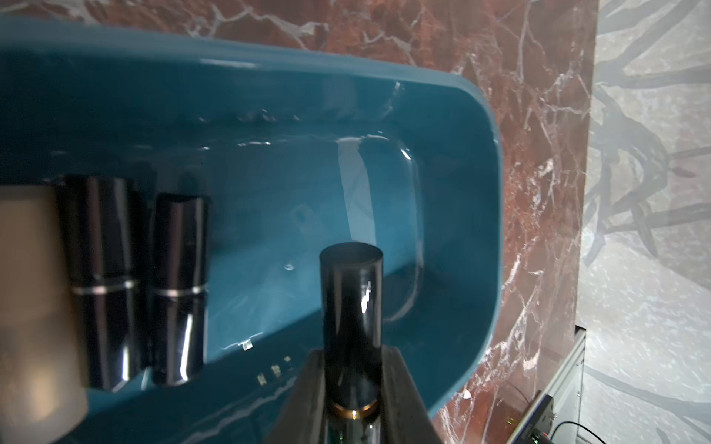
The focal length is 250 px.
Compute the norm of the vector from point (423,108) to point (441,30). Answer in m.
0.120 meters
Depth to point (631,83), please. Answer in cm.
Its depth is about 44.8 centimeters.
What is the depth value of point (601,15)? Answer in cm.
Roughly 45.9 centimeters from the viewpoint.
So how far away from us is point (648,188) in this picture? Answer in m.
Approximately 0.456 meters.
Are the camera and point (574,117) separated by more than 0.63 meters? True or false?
False.
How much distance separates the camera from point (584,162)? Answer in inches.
18.0 inches or so.
